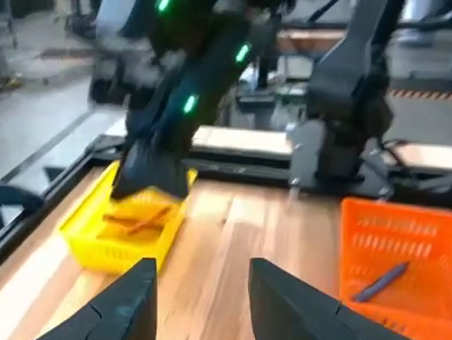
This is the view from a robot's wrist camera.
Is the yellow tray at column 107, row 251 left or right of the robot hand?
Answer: left
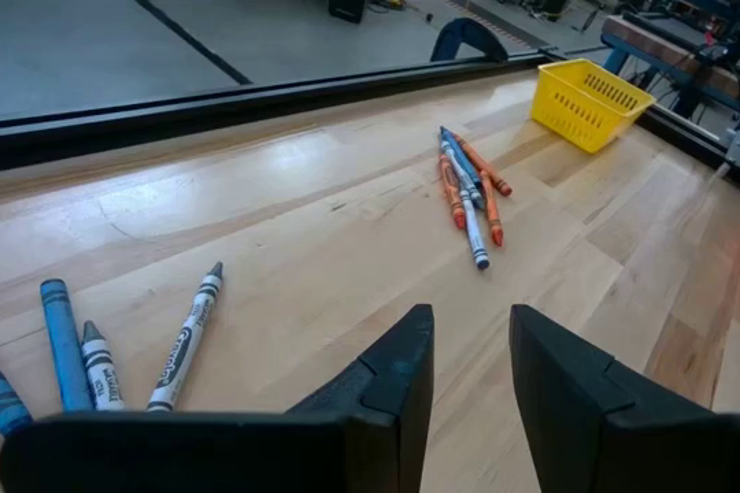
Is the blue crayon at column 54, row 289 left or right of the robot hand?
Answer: left
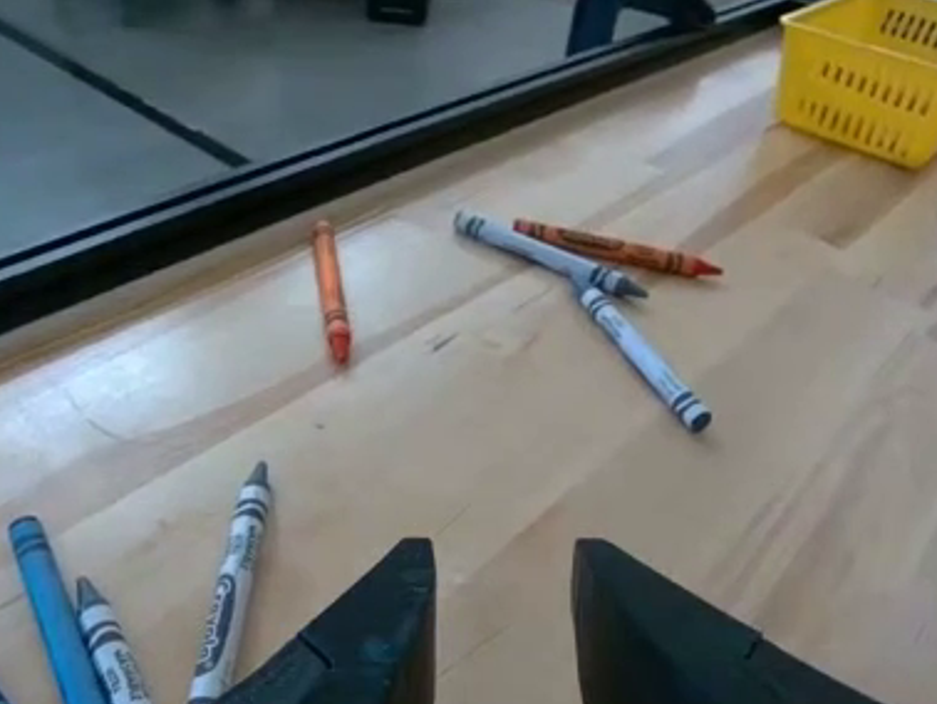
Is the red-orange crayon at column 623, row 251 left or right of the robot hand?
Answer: right
